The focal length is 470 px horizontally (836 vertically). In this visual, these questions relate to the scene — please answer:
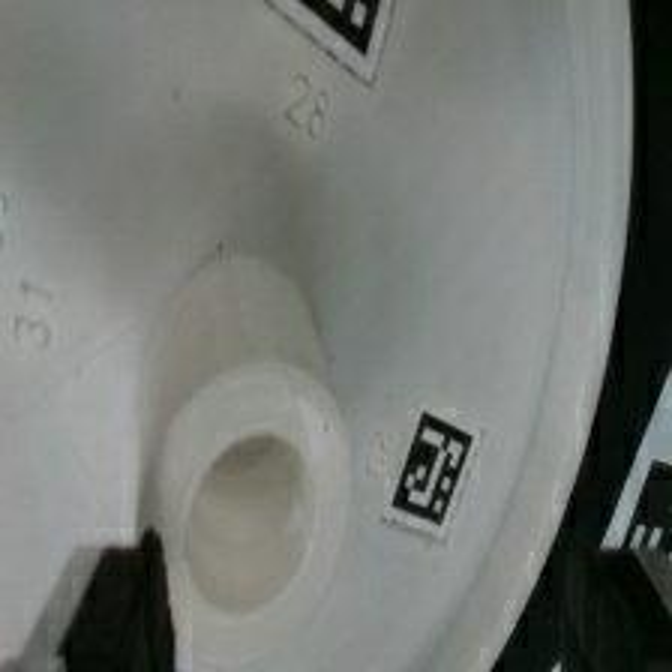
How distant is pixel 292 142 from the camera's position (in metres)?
0.10

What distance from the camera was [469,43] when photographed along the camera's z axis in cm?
11.1

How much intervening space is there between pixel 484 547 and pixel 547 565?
4.4 centimetres

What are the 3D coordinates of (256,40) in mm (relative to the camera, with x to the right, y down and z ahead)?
(-17, -33, 96)

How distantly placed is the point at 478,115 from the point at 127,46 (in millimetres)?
79

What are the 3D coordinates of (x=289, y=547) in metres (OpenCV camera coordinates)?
(-0.011, 0.027, 0.105)

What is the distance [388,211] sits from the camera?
0.382 ft

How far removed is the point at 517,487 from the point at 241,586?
0.09 meters

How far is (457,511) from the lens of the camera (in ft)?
0.50

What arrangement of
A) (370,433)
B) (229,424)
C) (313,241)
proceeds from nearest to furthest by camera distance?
(229,424) < (313,241) < (370,433)

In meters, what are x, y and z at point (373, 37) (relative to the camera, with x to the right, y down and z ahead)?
(0.007, -0.036, 0.104)

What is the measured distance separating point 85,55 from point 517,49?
0.09m

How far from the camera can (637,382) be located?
6.82 inches

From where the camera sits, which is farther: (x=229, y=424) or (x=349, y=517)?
(x=349, y=517)

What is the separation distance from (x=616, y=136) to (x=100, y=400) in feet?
0.42

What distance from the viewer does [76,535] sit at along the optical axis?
0.11 m

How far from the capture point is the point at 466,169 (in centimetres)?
12.0

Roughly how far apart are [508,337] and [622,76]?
0.05 m

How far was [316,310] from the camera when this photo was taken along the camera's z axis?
11.7 cm

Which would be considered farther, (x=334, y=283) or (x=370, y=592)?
(x=370, y=592)

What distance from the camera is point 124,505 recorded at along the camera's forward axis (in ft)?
0.38

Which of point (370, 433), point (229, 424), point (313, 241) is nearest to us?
point (229, 424)
